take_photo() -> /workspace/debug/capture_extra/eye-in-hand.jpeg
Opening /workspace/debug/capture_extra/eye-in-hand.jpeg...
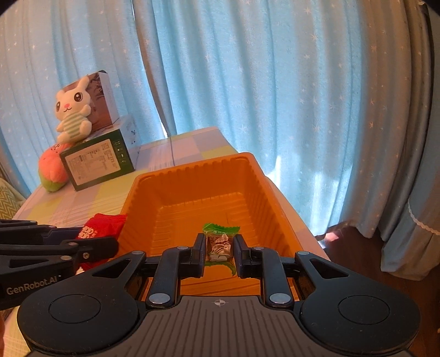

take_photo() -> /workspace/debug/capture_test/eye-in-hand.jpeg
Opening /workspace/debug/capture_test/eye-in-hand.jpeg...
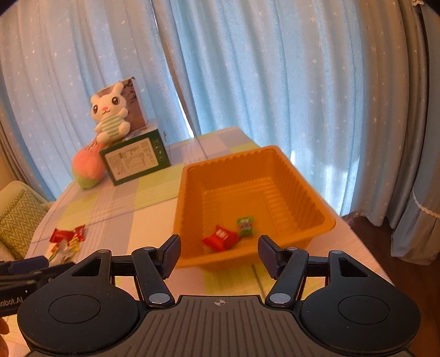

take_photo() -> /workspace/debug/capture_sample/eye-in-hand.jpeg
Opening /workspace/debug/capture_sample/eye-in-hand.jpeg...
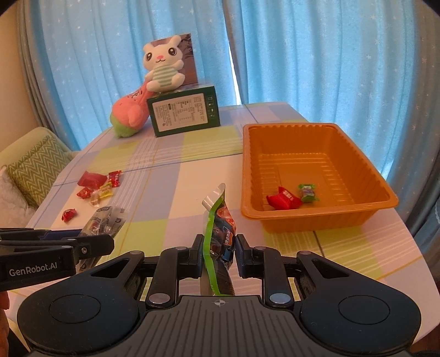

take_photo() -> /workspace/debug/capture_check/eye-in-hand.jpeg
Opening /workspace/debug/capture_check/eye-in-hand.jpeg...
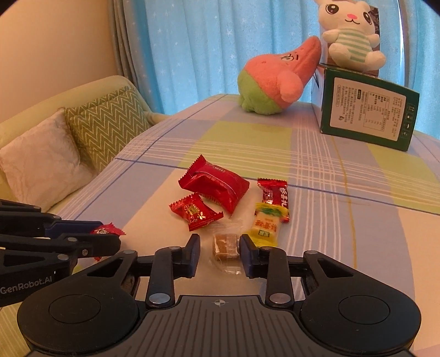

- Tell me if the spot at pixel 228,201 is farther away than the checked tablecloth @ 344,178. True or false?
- False
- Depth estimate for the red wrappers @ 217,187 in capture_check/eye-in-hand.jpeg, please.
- I'd say 0.201 metres.
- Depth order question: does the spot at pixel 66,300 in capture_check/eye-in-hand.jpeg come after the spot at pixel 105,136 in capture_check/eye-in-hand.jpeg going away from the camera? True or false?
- False
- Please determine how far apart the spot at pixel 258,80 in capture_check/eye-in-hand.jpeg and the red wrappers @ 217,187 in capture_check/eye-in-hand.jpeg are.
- Close to 0.298 metres.
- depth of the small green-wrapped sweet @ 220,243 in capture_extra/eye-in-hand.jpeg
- That's 0.129 metres.
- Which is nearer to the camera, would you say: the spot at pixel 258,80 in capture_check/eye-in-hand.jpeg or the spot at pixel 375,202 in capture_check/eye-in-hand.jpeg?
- The spot at pixel 375,202 in capture_check/eye-in-hand.jpeg is closer to the camera.
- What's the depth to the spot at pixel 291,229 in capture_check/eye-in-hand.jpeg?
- About 0.182 metres from the camera.
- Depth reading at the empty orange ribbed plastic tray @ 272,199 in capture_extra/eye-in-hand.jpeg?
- The camera is 0.249 metres from the empty orange ribbed plastic tray @ 272,199 in capture_extra/eye-in-hand.jpeg.
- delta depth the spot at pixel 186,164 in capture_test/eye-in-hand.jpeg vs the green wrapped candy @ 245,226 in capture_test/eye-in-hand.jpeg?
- It's 0.287 metres deeper.
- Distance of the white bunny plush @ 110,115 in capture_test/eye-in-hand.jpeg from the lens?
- Roughly 0.544 metres from the viewpoint.
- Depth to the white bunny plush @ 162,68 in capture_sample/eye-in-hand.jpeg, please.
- 0.516 metres or so.
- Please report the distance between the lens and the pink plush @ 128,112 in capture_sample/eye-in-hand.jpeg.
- Roughly 0.601 metres.
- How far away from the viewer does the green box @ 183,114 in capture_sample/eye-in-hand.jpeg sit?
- I'd estimate 0.575 metres.
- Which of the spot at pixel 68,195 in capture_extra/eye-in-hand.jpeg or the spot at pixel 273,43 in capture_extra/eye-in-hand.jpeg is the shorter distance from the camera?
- Looks like the spot at pixel 68,195 in capture_extra/eye-in-hand.jpeg.
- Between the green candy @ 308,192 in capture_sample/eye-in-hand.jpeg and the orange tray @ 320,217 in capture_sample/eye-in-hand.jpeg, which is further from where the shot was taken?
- The green candy.
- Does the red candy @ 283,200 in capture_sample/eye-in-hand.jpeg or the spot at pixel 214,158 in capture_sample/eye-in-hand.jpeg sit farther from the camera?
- The spot at pixel 214,158 in capture_sample/eye-in-hand.jpeg lies farther out.
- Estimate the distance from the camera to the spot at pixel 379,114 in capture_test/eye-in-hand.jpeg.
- About 0.767 metres.
